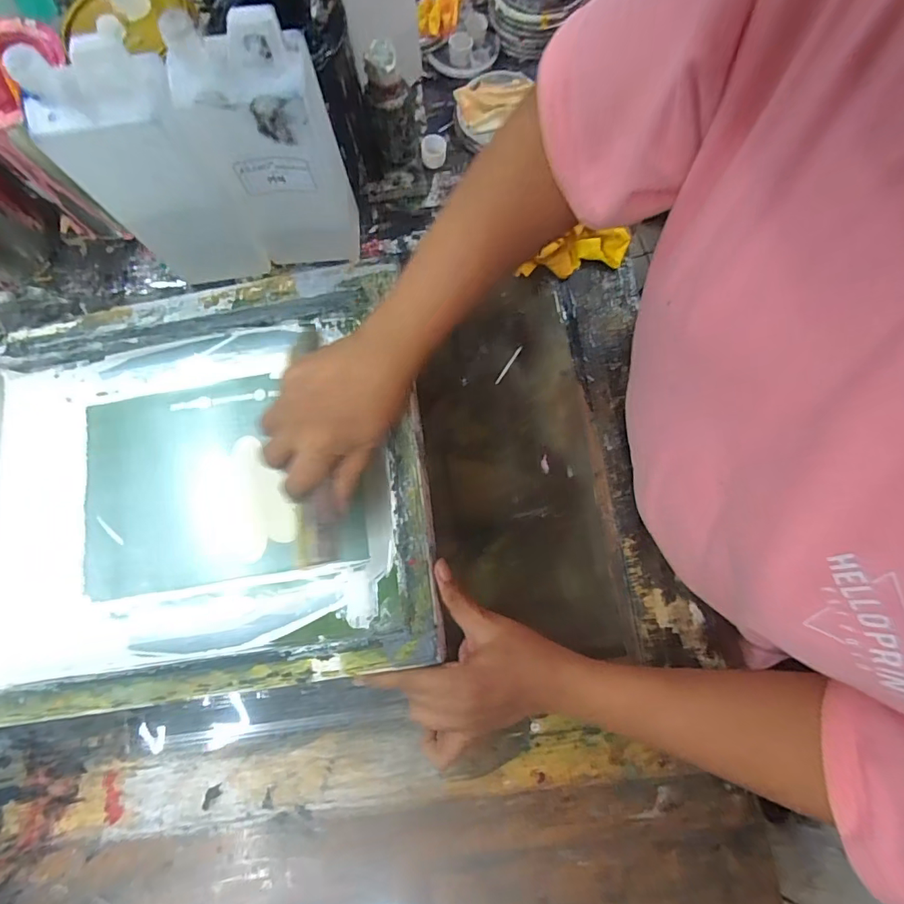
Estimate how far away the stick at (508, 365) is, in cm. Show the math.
Endpoints: (522, 345), (495, 385)
Physical size ~ 4.8 cm
Size in pixels = sqrt((522 - 495)**2 + (385 - 345)**2) = 48 px
Focal length ~ 480 px
Depth = focal length * physical size / size in pixels = 480 * 4.8 / 48 = 48.0 cm
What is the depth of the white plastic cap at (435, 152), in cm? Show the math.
Endpoints: (433, 133), (433, 170)
Physical size ~ 4.0 cm
Size in pixels = 170 - 133 = 37 px
Depth = focal length * physical size / size in pixels = 480 * 4.0 / 37 = 51.9 cm
